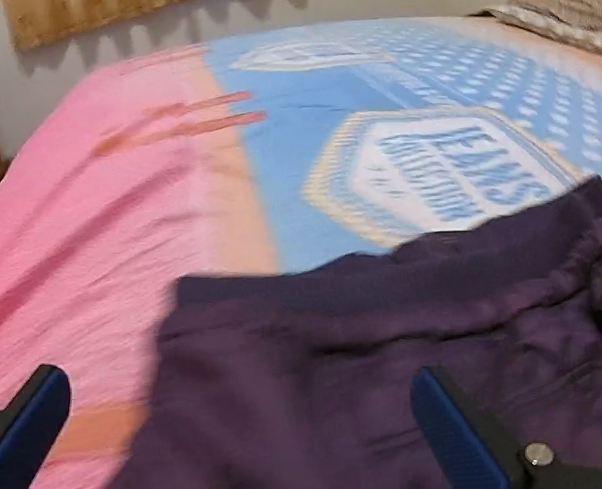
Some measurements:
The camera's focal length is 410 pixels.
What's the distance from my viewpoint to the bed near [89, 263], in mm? Looks like 388 millimeters.
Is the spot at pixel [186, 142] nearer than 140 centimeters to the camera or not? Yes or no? Yes.
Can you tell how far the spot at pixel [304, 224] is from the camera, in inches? Around 16.9 inches.
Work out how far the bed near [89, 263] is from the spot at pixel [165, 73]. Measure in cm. Estimated: 77.5 centimeters.
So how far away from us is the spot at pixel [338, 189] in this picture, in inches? Somewhere near 18.7 inches.
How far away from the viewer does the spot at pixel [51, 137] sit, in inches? About 28.6 inches from the camera.
